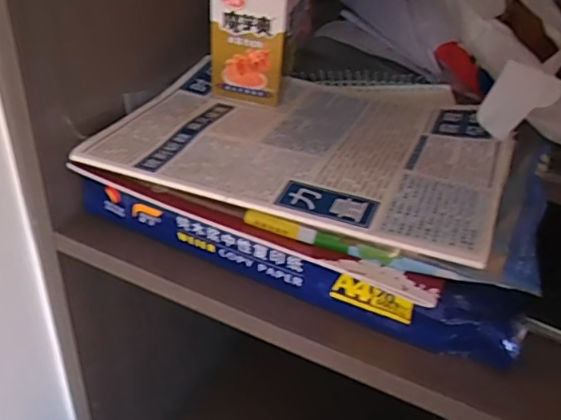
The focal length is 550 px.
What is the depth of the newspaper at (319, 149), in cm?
45.0
